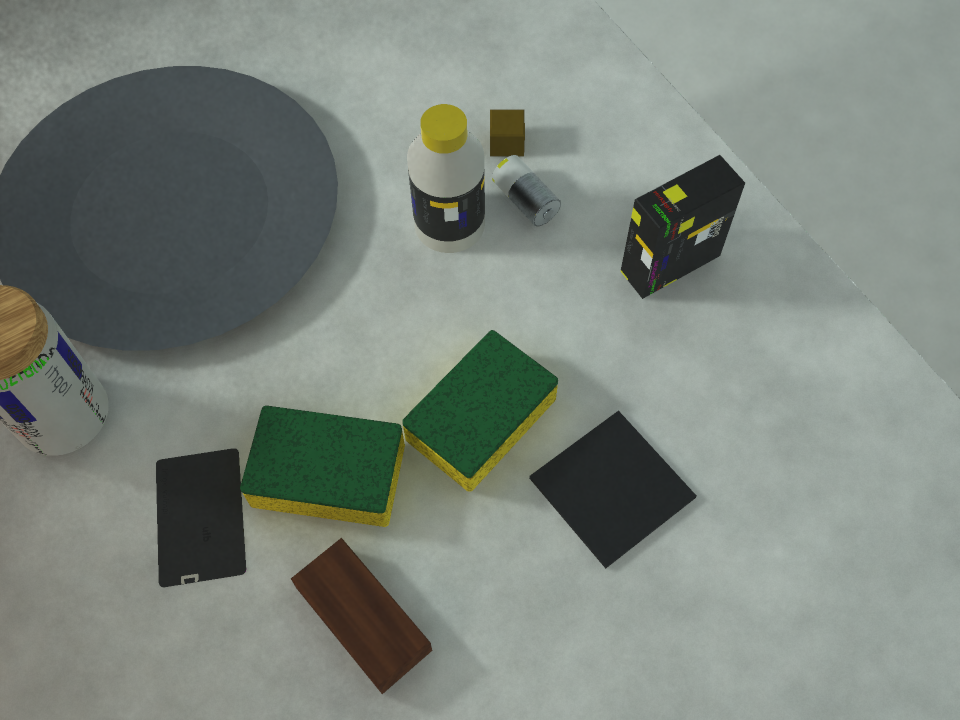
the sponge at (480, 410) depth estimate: 26.9 inches
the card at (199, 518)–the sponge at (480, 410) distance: 7.5 inches
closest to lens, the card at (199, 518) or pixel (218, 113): the card at (199, 518)
